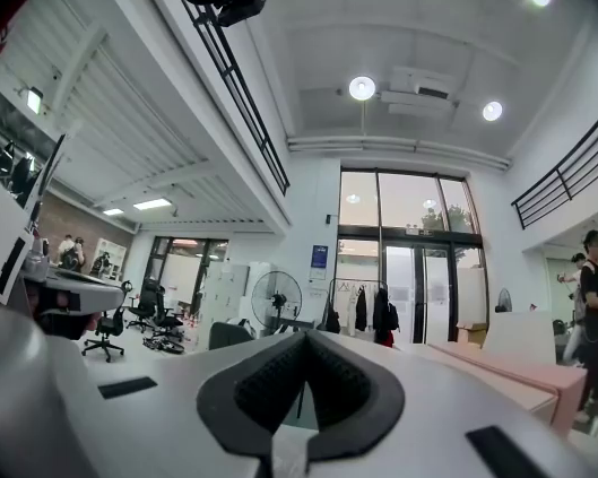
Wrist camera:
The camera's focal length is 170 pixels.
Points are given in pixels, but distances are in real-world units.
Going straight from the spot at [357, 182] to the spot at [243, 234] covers 3044 mm.
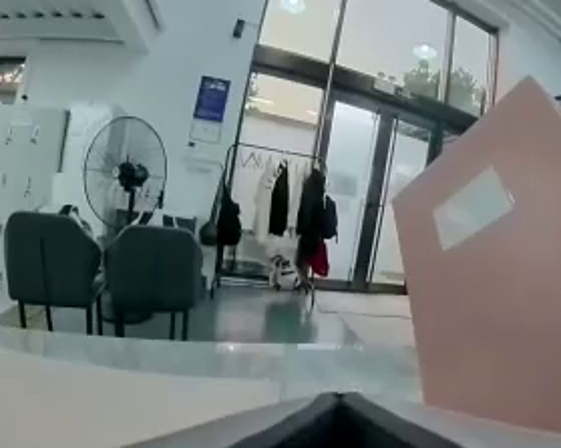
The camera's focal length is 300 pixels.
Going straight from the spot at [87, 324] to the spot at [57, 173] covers 1852 mm.
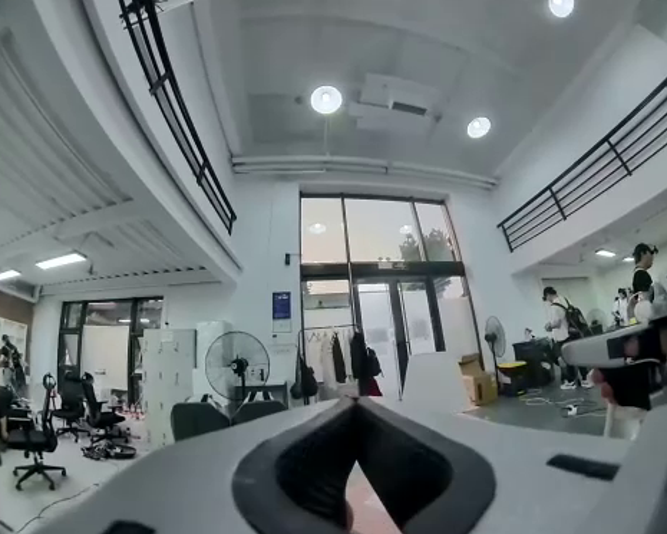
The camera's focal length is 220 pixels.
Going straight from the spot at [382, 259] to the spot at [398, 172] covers 2028 mm.
